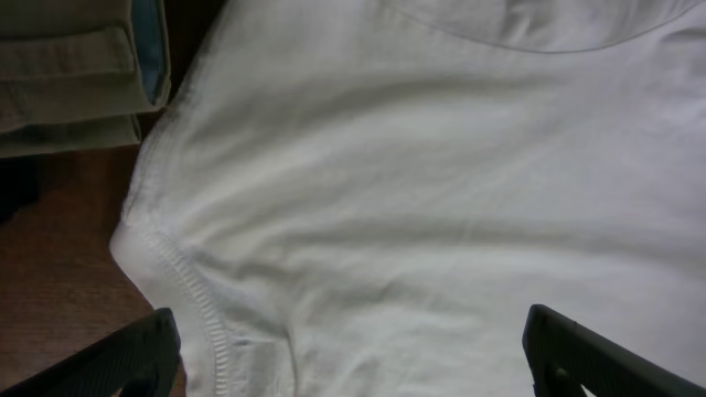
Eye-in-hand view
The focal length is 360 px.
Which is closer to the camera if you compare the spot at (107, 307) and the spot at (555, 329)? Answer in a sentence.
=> Between the spot at (107, 307) and the spot at (555, 329), the one more in the foreground is the spot at (555, 329).
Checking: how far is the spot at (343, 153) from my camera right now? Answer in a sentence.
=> Seen from the camera, the spot at (343, 153) lies at a depth of 16.7 cm.
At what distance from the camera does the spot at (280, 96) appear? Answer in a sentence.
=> The spot at (280, 96) is at a depth of 15.9 cm.
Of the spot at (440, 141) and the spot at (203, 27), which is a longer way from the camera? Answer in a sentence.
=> Seen from the camera, of the spot at (440, 141) and the spot at (203, 27) the further one is the spot at (440, 141).
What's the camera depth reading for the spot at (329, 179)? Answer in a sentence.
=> From where the picture was taken, the spot at (329, 179) is about 16.8 cm away.
